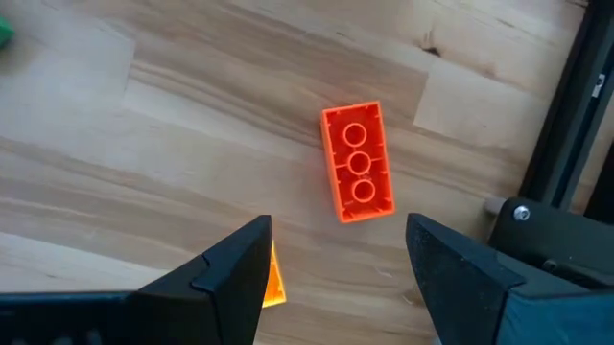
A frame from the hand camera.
If a robot used the green block near (7, 32)'s position as its estimate of where the orange block near (352, 124) is, which way would that estimate be off in the image, right or left?
Left.

Which way should the camera turn, left or right, for the green block near (7, 32) to leave the frame before whatever is at the centre of the current view does?
Right.

If rows were numbered upward starting from the bottom edge, which of the green block near (7, 32) or the orange block near (352, 124) would be in a lower-numbered row?
The orange block.

